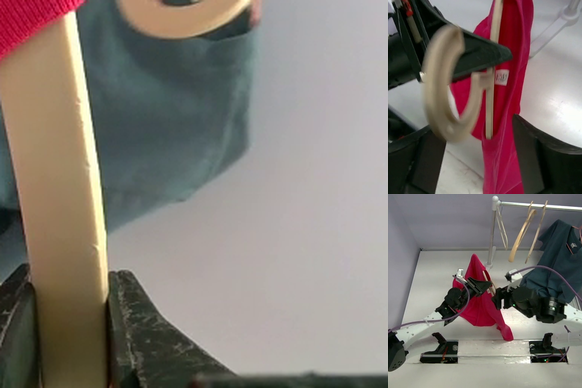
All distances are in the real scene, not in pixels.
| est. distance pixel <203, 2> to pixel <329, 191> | 0.419m |
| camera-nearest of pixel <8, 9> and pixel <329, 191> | pixel <8, 9> |
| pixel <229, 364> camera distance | 0.734m |
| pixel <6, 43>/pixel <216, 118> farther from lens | pixel <216, 118> |
